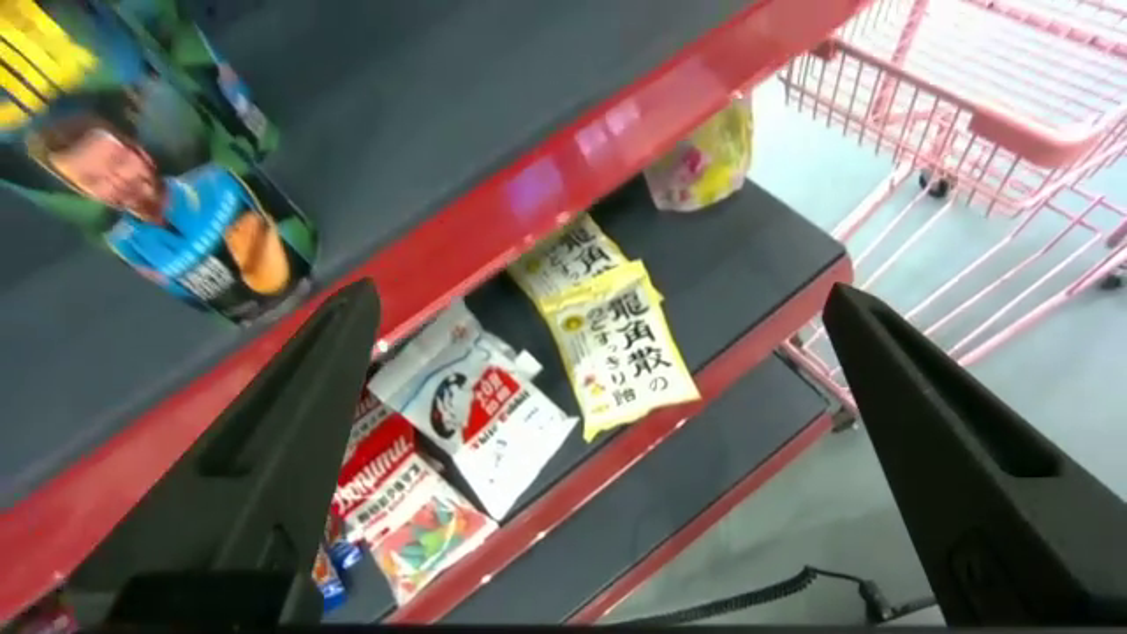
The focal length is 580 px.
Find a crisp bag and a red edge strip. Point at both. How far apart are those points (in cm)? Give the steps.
Crisp bag: pixel (405, 511), depth ≈ 61.8 cm
Red edge strip: pixel (525, 529), depth ≈ 62.9 cm
Difference across the image ≈ 12.8 cm
Depth difference = 62.9 - 61.8 = 1.1 cm
Straight-line distance = √(difference across the image² + depth difference²) = √(12.8² + 1.1²) = 12.8 cm
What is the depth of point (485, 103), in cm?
30.8
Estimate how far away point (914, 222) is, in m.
1.20
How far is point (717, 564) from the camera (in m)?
1.02
